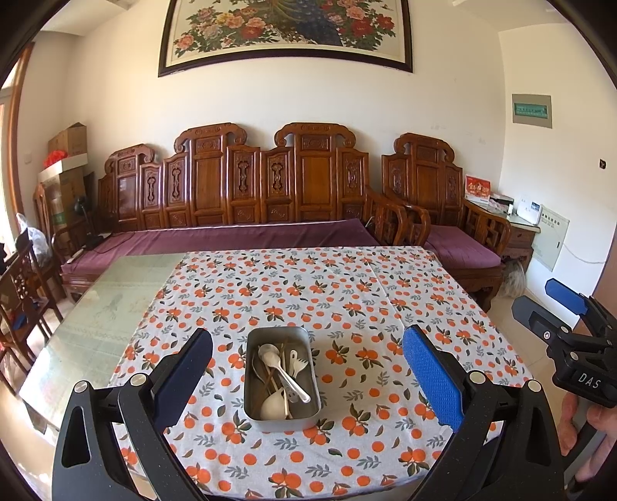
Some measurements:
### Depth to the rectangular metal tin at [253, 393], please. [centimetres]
37.7

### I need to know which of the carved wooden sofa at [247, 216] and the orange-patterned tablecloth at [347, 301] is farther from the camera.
carved wooden sofa

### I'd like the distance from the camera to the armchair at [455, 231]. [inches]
56.2

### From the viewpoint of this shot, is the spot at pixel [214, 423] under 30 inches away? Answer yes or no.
Yes.

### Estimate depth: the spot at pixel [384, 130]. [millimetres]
1399

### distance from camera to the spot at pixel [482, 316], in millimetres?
552

